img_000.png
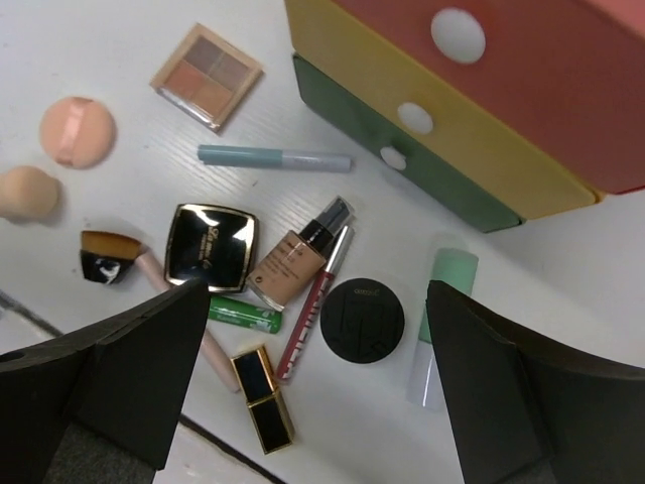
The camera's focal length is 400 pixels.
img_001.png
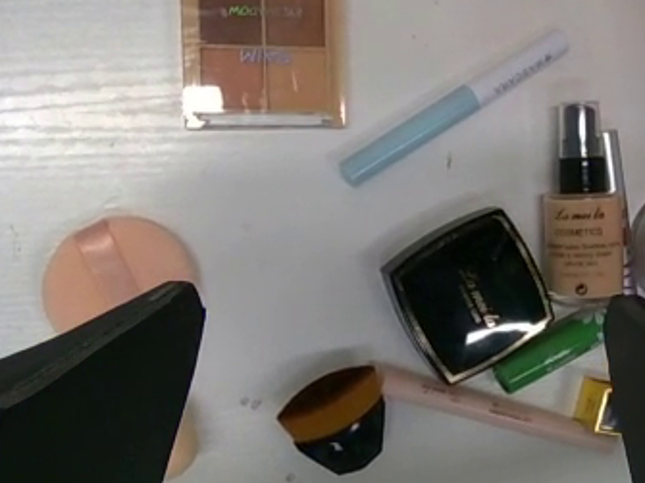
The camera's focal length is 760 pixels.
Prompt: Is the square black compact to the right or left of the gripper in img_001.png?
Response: Right.

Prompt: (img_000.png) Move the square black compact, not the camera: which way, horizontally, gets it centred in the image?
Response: Right.

